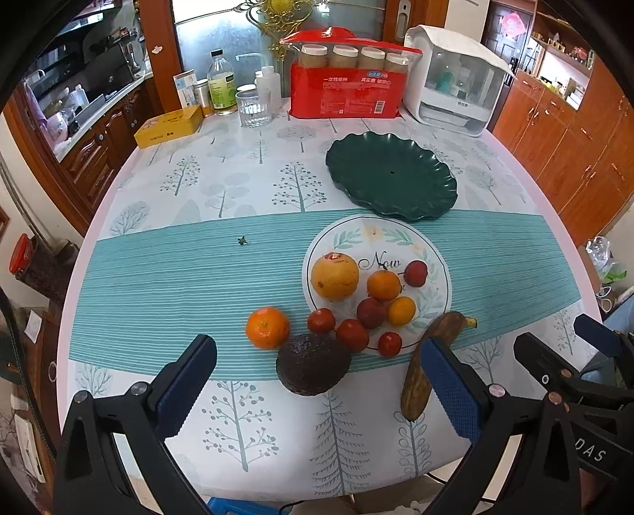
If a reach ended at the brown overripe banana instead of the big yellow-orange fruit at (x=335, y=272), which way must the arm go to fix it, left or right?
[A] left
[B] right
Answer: A
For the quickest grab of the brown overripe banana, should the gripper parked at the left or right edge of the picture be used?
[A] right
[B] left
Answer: A
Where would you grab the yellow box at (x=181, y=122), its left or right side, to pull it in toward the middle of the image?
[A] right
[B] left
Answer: A
